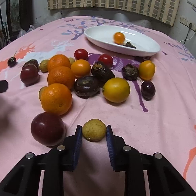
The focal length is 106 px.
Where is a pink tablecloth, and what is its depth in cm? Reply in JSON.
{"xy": [171, 115], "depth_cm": 14.5}
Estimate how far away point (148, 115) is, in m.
0.149
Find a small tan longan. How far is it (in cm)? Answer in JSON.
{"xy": [94, 129], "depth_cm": 11.0}
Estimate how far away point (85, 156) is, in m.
0.111
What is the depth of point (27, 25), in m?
1.022
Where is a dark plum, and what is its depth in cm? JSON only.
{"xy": [47, 129], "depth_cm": 9.7}
